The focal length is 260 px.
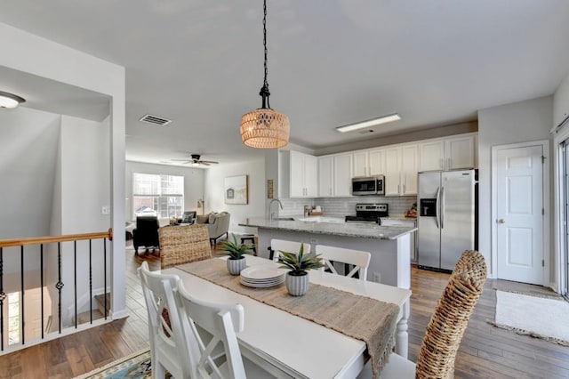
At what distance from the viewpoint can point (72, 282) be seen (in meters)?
3.61

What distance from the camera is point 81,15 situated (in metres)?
1.95

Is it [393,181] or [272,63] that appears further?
[393,181]

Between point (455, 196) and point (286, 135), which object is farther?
point (455, 196)

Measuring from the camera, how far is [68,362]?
2.04m

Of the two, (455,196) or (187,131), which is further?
(187,131)

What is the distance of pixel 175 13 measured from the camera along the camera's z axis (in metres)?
1.92

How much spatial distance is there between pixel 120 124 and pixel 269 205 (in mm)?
3621

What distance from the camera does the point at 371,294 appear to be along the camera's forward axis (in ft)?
4.70

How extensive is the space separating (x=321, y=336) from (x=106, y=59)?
311 cm

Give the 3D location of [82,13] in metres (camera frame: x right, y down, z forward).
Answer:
(-1.53, -1.33, 1.93)

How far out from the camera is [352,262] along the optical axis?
1894mm

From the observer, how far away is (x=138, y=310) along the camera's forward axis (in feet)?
9.76

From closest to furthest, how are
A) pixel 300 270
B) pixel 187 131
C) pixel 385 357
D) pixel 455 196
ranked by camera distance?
pixel 385 357
pixel 300 270
pixel 455 196
pixel 187 131

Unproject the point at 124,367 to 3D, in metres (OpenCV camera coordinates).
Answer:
(-1.23, 1.37, 1.97)

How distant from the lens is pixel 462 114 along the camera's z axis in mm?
4180

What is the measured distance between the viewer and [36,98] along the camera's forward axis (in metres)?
2.87

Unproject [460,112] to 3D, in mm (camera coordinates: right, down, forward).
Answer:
(2836, -1236, 4102)

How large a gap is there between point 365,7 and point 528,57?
197 centimetres

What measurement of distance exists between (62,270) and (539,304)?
20.0ft

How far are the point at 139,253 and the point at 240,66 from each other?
5489mm

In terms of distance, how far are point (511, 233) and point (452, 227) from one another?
734mm

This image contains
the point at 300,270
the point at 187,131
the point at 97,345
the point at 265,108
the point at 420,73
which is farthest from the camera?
the point at 187,131
